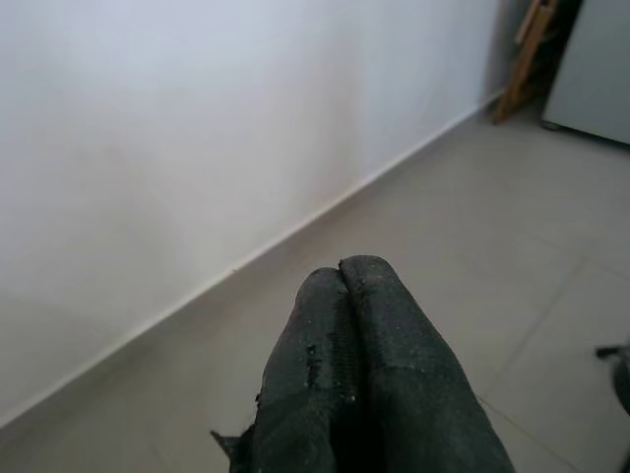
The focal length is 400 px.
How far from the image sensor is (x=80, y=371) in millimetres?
884

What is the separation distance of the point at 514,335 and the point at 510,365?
0.074 metres

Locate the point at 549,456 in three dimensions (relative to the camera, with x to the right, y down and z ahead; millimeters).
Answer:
(454, 434, 788)

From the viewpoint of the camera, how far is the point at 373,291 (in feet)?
0.251

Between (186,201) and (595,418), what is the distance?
0.949 metres

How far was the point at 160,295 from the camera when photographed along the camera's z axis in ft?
3.052

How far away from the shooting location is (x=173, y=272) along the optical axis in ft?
3.010

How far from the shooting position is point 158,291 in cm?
91.7

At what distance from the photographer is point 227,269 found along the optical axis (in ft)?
3.406

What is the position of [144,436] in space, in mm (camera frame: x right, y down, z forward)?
(-357, 410, 819)

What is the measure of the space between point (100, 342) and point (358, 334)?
0.974m

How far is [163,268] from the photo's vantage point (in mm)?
889

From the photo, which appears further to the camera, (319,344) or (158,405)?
(158,405)

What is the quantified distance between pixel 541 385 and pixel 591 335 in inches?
7.09

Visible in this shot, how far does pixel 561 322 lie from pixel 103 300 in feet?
3.342

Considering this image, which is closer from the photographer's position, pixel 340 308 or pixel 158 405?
pixel 340 308

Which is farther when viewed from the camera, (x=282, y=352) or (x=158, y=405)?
(x=158, y=405)

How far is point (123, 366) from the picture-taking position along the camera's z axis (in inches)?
36.37

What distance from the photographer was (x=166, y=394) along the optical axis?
2.852ft

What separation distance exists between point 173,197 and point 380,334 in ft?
2.667

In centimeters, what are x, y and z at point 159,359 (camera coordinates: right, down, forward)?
(-36.7, 28.6, 92.9)
